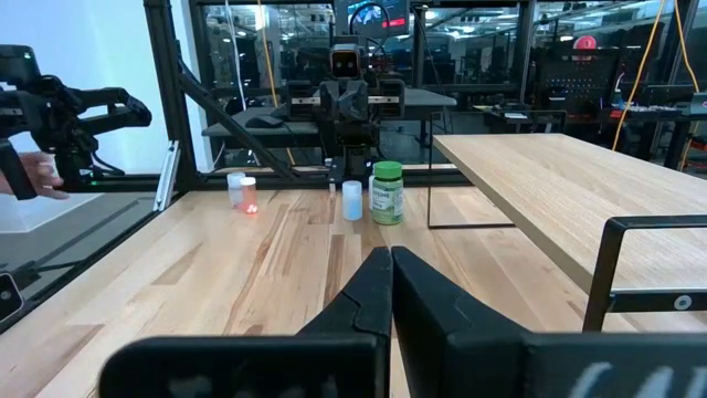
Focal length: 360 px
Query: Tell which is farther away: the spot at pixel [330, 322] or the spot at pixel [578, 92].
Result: the spot at pixel [578, 92]
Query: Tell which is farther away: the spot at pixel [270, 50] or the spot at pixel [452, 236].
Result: the spot at pixel [270, 50]
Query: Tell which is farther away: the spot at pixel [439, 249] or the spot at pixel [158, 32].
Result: the spot at pixel [158, 32]
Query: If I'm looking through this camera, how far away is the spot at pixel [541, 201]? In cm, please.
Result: about 26.7 cm
